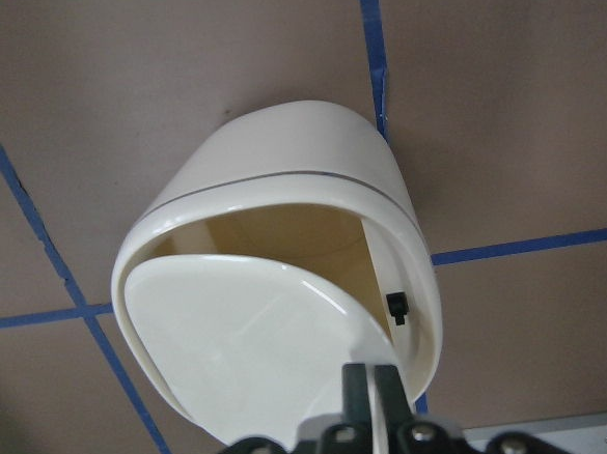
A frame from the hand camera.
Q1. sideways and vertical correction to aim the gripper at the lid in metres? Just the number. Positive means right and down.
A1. -0.044, -0.015

